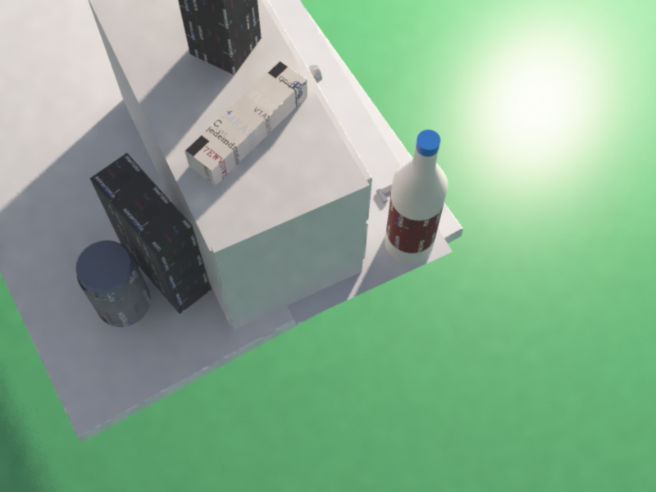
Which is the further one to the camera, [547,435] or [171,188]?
[547,435]

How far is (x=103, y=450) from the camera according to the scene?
1.94m

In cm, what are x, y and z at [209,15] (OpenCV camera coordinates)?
(-14.7, -28.5, 113.3)

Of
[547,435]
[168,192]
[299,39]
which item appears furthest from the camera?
[547,435]

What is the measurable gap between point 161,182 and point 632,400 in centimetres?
114.7

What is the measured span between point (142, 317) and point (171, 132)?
12.48 inches

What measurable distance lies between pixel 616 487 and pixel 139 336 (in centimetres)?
109.8

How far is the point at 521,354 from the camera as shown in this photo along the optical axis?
202.7 cm

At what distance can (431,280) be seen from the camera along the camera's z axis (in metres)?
2.10

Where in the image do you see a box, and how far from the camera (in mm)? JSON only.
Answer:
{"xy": [152, 232], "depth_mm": 1185}

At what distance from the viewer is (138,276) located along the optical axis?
1.28 m

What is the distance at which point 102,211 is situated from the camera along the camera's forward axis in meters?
1.45

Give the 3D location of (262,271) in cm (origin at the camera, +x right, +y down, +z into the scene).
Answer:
(-8.8, 3.5, 123.1)

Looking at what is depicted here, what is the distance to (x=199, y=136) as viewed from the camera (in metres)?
1.19

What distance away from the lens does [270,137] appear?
3.888 feet

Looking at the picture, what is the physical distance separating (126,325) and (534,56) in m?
1.44

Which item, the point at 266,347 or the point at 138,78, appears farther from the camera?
the point at 266,347

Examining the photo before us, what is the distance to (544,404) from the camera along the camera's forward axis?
1.98 m
